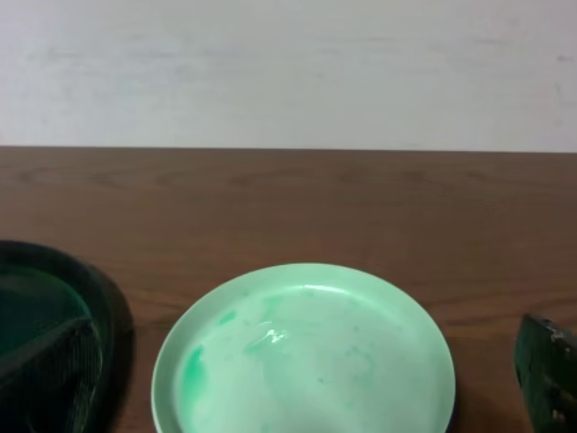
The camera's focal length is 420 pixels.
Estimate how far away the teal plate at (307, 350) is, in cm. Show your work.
Physical size ≈ 18.9 cm
Edge pixels: (162, 348), (448, 348)
Size in the image = 448 − 162 = 286 px
Distance from the camera = focal length × physical size / size in the image = 420 × 18.9 / 286 = 27.8 cm
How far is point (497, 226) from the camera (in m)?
0.438
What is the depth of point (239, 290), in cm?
33.0
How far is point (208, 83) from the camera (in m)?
0.590
